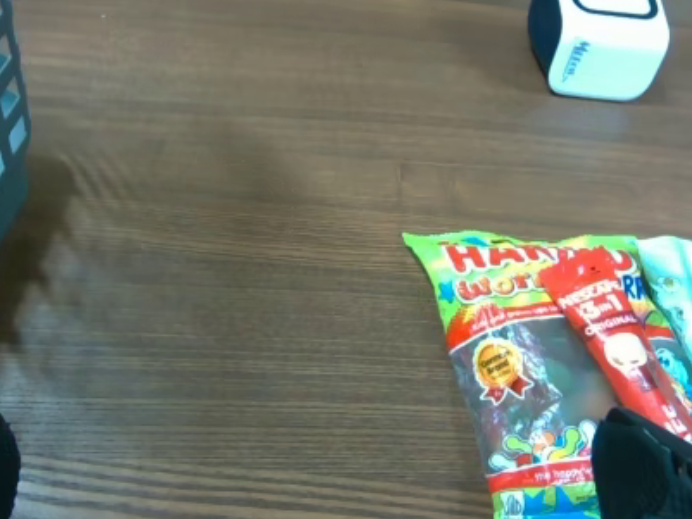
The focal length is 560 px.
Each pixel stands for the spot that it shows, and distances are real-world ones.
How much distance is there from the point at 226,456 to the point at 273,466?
21 mm

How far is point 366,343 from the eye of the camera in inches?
11.57

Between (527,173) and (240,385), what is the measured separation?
258 mm

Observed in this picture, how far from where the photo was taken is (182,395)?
0.26 meters

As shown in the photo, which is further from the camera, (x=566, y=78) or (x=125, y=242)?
(x=566, y=78)

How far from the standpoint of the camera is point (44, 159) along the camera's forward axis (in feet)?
1.15

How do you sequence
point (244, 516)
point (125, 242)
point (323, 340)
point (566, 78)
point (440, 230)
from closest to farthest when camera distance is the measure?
point (244, 516)
point (323, 340)
point (125, 242)
point (440, 230)
point (566, 78)

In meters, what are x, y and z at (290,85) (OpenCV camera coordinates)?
(-0.045, -0.140, 0.443)

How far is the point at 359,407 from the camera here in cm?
27.0

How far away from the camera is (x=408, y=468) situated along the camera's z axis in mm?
254

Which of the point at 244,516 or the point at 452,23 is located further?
the point at 452,23

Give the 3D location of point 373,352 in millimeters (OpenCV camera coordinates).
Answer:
(14, 48, 291)

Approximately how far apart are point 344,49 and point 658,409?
1.235ft

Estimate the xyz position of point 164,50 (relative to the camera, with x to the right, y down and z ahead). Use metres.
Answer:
(-0.152, -0.175, 0.454)

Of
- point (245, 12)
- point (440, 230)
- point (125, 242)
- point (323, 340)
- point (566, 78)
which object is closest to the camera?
point (323, 340)

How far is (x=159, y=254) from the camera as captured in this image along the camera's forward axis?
0.31 metres

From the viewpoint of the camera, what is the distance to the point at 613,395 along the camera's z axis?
0.26m

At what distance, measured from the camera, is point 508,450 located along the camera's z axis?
248 mm

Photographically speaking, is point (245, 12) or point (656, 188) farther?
point (245, 12)

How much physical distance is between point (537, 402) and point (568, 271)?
0.242ft

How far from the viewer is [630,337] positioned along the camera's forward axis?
263 millimetres

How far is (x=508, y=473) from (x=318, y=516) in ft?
0.27

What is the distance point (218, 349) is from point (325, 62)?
292 mm
